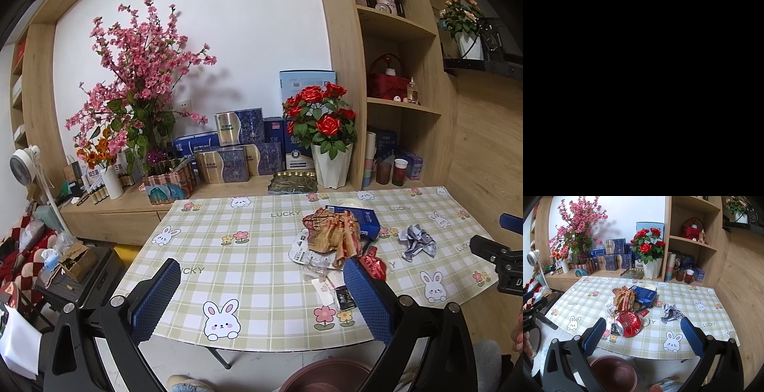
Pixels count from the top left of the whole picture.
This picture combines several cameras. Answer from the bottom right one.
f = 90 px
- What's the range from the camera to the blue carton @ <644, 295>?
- 48.2 cm
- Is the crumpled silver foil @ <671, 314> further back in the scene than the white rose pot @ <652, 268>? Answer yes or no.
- No
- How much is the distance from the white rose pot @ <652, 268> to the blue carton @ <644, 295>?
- 32.4 cm
